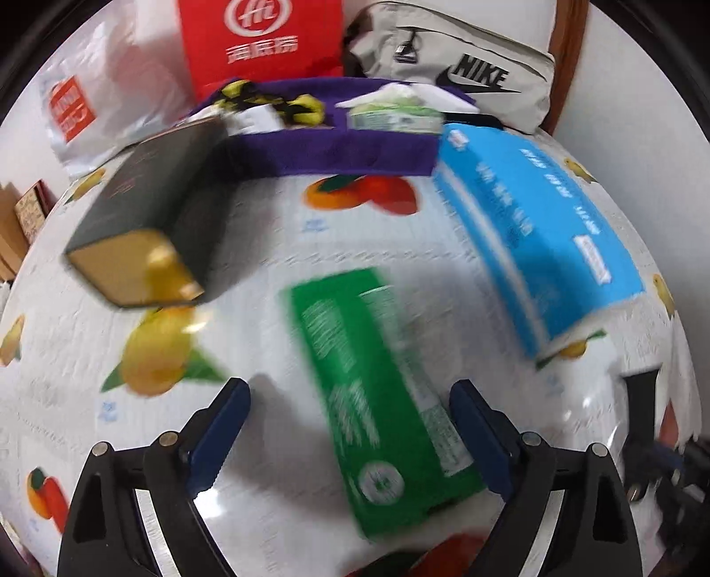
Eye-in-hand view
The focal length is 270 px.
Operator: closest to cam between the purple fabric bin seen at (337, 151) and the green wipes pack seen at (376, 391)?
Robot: Looks like the green wipes pack.
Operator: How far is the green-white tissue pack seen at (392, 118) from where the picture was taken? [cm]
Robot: The depth is 16.7 centimetres.
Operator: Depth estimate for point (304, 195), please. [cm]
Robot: The camera is 18.2 centimetres from point (304, 195).
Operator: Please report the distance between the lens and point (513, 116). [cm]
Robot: Maybe 29.4 centimetres.
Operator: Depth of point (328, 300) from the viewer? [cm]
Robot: The camera is 13.1 centimetres from point (328, 300).
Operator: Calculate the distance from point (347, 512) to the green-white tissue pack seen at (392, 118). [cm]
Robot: That's roughly 24.2 centimetres.
